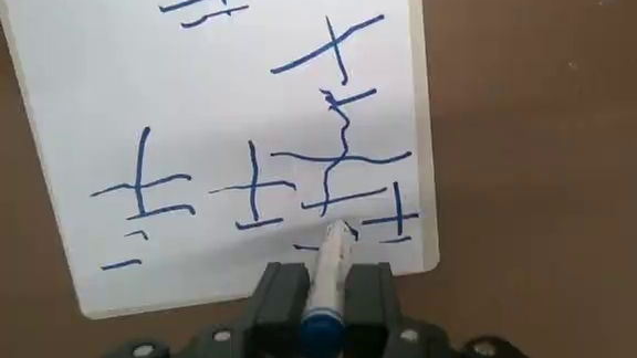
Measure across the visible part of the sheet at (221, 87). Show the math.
Physical size ≈ 22.3 cm
Edge pixels: (25, 102), (426, 73)
Size in the image = √((426 - 25)² + (102 - 73)²) = 402 px
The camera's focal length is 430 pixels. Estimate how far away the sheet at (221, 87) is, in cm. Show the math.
Distance from the camera = focal length · physical size / size in the image = 430 · 22.3 / 402 = 23.9 cm
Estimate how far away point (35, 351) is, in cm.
26.3
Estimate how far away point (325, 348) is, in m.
0.12
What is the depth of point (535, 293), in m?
0.29
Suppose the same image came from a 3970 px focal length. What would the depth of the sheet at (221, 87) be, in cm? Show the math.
Distance from the camera = focal length · physical size / size in the image = 3970 · 22.3 / 402 = 220.2 cm
